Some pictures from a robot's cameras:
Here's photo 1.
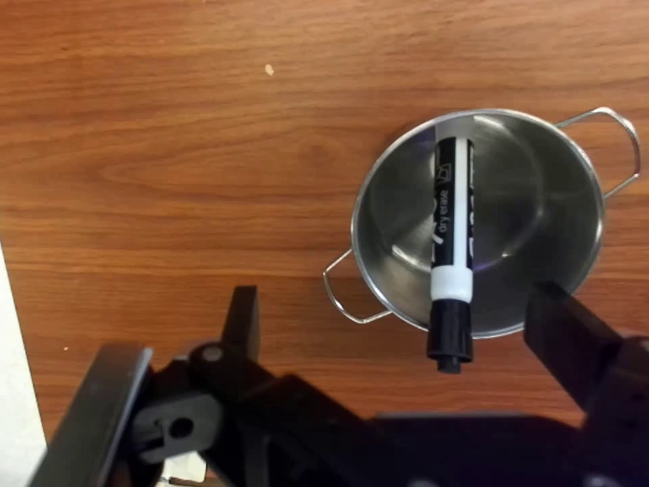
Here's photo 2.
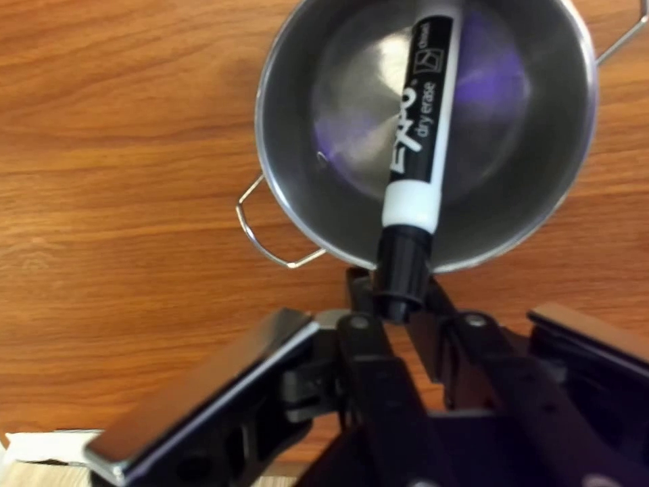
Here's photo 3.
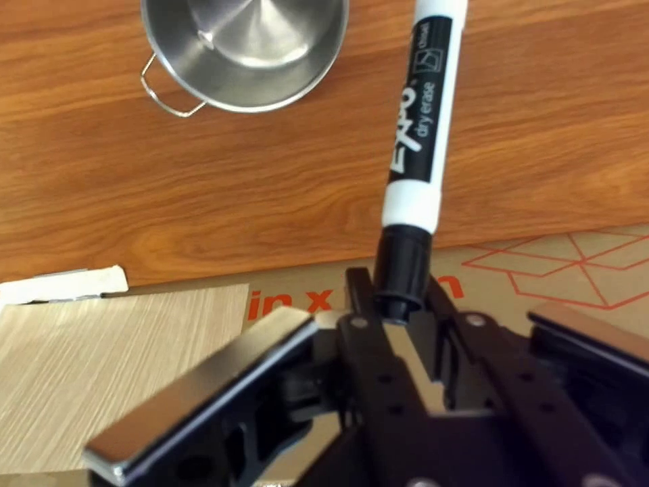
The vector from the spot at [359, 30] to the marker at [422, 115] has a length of sixteen centimetres.
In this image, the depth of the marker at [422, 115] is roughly sixteen centimetres.
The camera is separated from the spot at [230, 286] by thirty-nine centimetres.
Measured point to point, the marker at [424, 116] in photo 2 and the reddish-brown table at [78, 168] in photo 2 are eighteen centimetres apart.
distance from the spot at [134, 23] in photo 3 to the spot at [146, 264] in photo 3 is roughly eighteen centimetres
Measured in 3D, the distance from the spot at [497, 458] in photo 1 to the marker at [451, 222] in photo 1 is fifteen centimetres.
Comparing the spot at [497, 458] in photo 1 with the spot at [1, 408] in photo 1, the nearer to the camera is the spot at [497, 458] in photo 1.
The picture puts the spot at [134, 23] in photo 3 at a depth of thirty centimetres.
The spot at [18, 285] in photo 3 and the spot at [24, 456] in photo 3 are sixteen centimetres apart.
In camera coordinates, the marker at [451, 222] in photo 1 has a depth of twenty-two centimetres.
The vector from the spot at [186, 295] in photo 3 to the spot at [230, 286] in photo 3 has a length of four centimetres.
